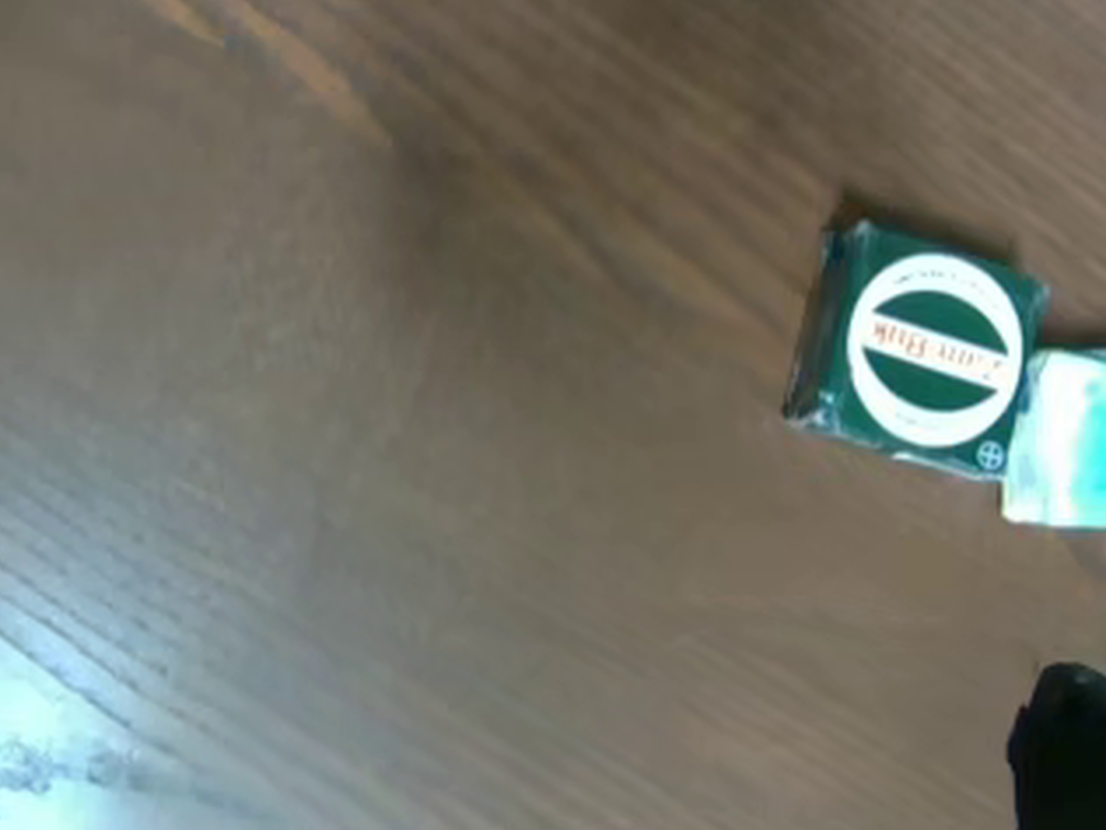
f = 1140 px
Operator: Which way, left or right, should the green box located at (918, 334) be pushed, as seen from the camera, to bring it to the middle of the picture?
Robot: left
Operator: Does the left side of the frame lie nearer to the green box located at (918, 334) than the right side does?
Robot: no
